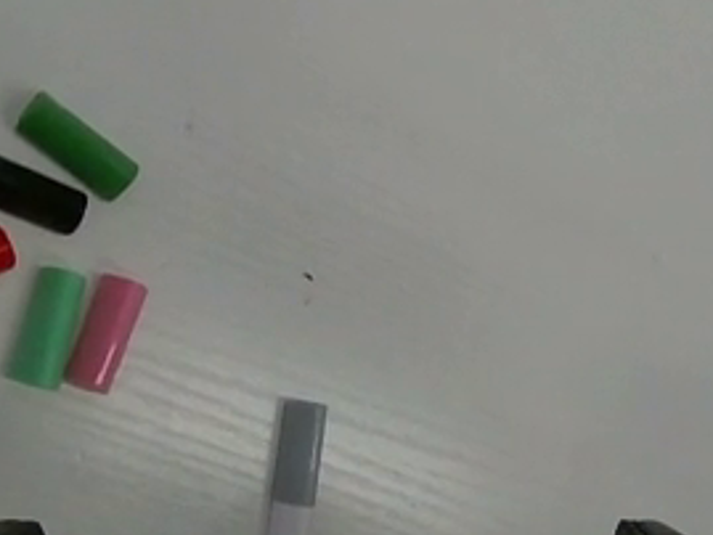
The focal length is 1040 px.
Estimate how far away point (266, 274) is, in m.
0.30
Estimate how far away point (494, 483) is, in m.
0.35
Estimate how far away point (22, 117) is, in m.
0.26
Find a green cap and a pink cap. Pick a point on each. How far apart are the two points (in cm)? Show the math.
Green cap: at (51, 125), depth ≈ 25.6 cm
Pink cap: at (115, 303), depth ≈ 26.9 cm
Gap in the image plane ≈ 4.4 cm
Depth gap = 26.9 - 25.6 = 1.3 cm
Distance = sqrt(gap in the image plane^2 + depth gap^2) = sqrt(4.4^2 + 1.3^2) = 4.6 cm
